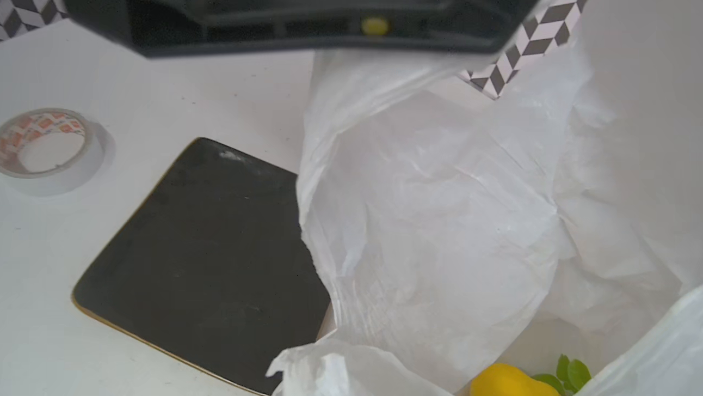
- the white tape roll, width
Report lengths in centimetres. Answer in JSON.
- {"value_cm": 10.1}
